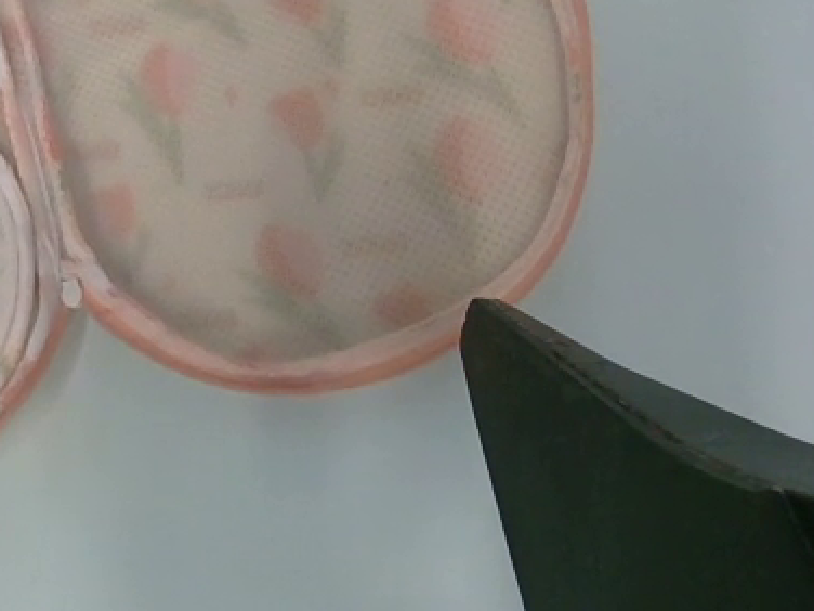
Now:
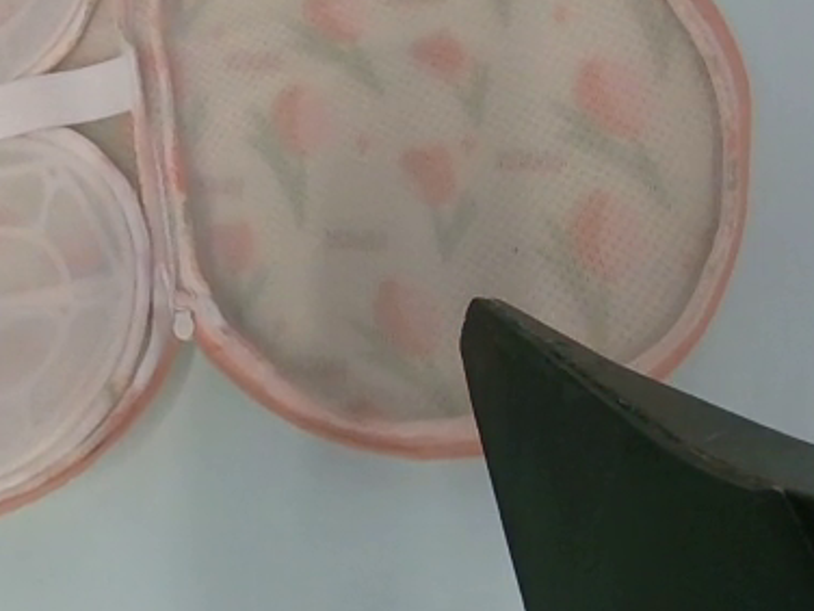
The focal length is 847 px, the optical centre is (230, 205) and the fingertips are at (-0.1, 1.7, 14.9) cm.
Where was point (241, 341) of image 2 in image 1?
[130, 301]
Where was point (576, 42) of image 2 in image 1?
out of view
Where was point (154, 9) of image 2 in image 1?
out of view
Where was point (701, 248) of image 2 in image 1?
[555, 161]
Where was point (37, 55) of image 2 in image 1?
out of view
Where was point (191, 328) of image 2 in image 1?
[79, 295]
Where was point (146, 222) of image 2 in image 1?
[24, 194]
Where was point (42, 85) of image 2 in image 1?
out of view
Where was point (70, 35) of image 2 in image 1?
out of view
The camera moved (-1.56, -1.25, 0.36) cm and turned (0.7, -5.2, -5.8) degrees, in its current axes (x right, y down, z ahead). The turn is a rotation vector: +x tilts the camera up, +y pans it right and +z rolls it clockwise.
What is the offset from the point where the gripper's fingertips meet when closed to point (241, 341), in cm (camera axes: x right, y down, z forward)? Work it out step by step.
Same point in image 1: (130, 301)
Lens distortion: small
Without the rotation = (130, 301) rotated by (-0.7, 5.2, 5.8) degrees = (197, 304)
Shift in x = 197 − 241 = -44 px
Pixels from centre = 197 − 230 = -33 px
Depth = (focal length × move right − pixels from centre × move ahead) ÷ shift = (847 × (-1.56) − (-33) × 0.36) ÷ (-44) = (-1321.32 − (-11.88)) ÷ (-44) = -1309.44 ÷ (-44) = 29.8 cm
Right of the camera = (x − centre x) × depth ÷ focal length = (241 − 230) × 29.8 ÷ 847 = 0.4 cm
Down from the camera = (y − centre y) × depth ÷ focal length = (341 − 205) × 29.8 ÷ 847 = 4.8 cm
Offset = (right, down, depth) − fingertips = (0.4, 4.8, 29.8) − (-0.1, 1.7, 14.9) = (0.5, 3.1, 14.9) cm
Between the fingers? no
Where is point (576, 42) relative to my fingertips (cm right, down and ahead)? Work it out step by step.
Same point in image 1: out of view, so can't triangulate
Depth by eye ≈ 29.3 cm
Right of the camera = (x − centre x) × depth ÷ focal length = (576 − 230) × 29.3 ÷ 847 = 12.0 cm
Down from the camera = (y − centre y) × depth ÷ focal length = (42 − 205) × 29.3 ÷ 847 = -5.6 cm
Offset = (right, down, depth) − fingertips = (12.0, -5.6, 29.3) − (-0.1, 1.7, 14.9) = (12.1, -7.3, 14.4) cm
Between the fingers? no
